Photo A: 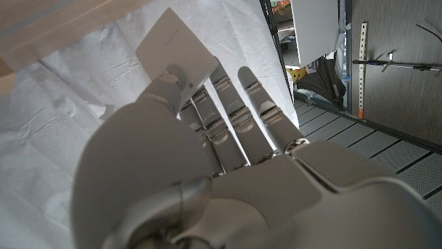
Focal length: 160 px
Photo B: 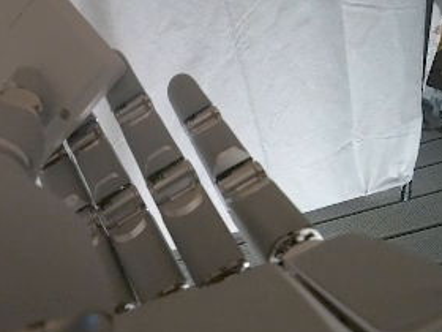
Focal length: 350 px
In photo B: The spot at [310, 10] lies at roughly 2.7 ft from the camera.
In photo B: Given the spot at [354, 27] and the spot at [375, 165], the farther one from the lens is the spot at [375, 165].
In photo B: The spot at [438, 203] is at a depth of 8.0 ft.
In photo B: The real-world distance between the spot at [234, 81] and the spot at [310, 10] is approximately 0.6 ft.
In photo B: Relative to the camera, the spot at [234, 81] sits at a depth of 2.7 ft.
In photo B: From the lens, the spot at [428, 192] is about 8.2 ft away.
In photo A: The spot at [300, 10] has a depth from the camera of 4.9 ft.
